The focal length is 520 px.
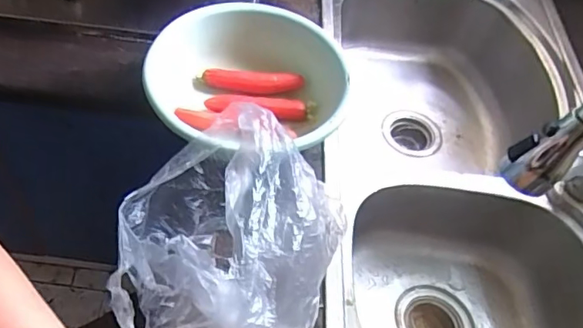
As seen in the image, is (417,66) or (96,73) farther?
(417,66)

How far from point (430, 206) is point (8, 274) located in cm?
60.4

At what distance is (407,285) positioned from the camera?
832 mm

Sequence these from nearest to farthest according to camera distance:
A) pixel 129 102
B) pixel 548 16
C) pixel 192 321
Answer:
pixel 192 321
pixel 129 102
pixel 548 16

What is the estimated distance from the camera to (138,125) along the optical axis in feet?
2.518

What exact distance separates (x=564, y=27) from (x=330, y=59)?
1.837ft

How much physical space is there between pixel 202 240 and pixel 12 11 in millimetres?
514

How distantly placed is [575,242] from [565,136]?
314 mm

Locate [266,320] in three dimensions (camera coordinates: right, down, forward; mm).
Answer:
(-24, 140, 468)

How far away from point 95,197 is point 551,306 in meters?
0.744

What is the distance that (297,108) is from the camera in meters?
0.765

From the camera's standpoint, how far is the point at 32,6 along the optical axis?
0.808m

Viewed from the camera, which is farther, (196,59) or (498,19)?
(498,19)

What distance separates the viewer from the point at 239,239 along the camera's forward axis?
0.468 m

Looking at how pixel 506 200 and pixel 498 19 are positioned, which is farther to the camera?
pixel 498 19

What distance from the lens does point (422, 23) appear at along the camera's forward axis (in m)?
1.101

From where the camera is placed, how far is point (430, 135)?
106.5 cm

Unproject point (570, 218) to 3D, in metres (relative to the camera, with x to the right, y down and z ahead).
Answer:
(0.367, 0.073, 0.769)

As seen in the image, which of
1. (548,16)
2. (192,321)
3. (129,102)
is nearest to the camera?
(192,321)

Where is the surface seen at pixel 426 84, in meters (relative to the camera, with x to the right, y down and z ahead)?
(0.267, -0.163, 1.128)

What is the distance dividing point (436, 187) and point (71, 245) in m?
0.697

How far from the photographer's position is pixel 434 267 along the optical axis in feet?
2.842

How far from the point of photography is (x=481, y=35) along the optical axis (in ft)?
3.601
